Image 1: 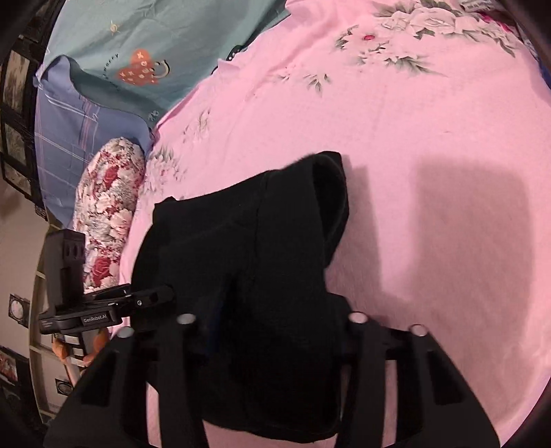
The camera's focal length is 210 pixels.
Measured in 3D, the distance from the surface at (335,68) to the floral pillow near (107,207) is 63.3 cm.
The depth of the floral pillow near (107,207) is 47.3 cm.
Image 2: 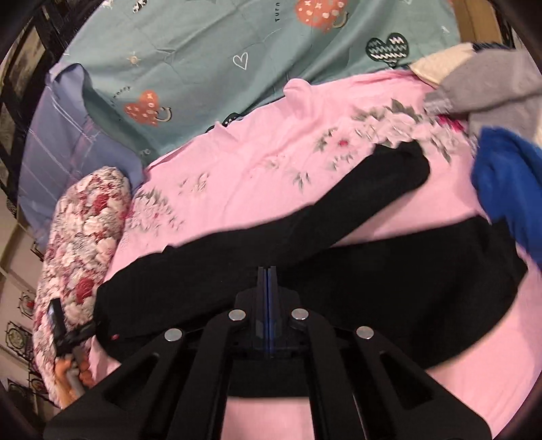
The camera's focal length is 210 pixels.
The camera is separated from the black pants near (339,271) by 22.5 cm.
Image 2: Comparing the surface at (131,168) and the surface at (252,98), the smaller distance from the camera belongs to the surface at (252,98).
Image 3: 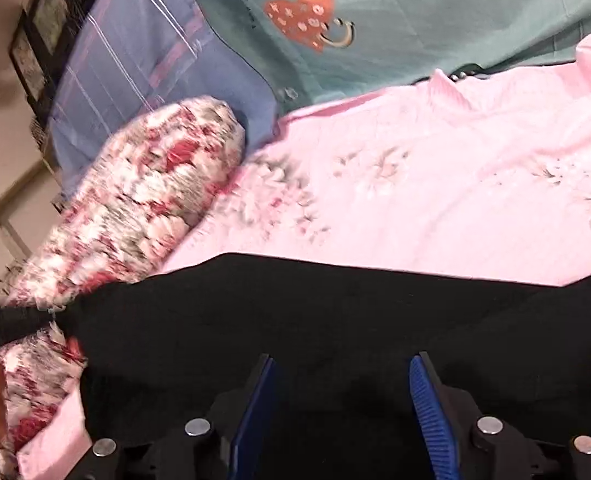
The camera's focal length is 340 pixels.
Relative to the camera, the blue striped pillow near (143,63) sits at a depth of 75.1 cm.
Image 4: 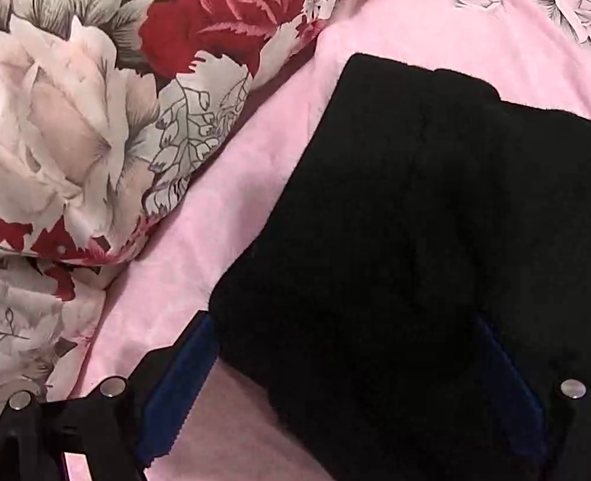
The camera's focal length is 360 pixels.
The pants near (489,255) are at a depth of 11.7 cm.
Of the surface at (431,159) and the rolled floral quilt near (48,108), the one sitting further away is the surface at (431,159).
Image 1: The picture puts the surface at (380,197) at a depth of 12.0 cm.
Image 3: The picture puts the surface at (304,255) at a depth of 33.9 cm.
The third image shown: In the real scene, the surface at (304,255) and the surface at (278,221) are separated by 9.1 cm, point to point.
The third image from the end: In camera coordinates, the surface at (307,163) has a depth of 35.1 cm.
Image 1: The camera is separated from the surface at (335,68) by 18.9 cm.
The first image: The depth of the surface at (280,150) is 20.1 cm.
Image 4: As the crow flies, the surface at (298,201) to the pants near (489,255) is 7.2 cm.
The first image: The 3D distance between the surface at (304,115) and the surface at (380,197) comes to 12.6 cm.
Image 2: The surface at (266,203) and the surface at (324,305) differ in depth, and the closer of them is the surface at (324,305).
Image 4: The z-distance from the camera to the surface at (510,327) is 10.9 cm.
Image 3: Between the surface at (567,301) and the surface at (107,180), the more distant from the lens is the surface at (107,180).
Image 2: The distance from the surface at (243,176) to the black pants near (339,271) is 26.4 cm.
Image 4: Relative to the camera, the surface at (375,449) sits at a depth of 10.5 cm.
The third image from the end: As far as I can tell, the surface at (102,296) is 36.1 cm from the camera.
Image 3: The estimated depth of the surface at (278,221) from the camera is 41.5 cm.
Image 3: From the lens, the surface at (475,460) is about 5.6 cm away.
